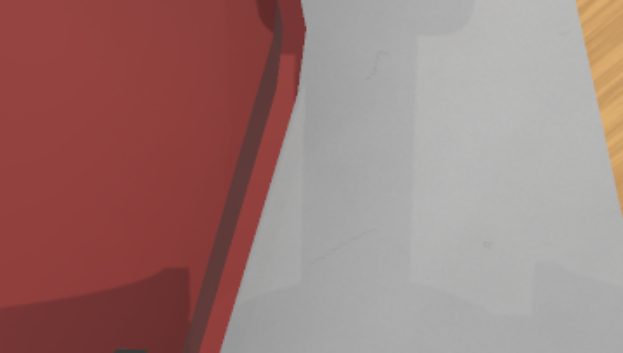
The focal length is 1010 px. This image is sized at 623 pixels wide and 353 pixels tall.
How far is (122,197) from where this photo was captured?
18.6 cm

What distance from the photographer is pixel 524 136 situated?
18.9cm

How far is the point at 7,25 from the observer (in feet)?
0.57

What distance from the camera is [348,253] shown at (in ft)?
0.64
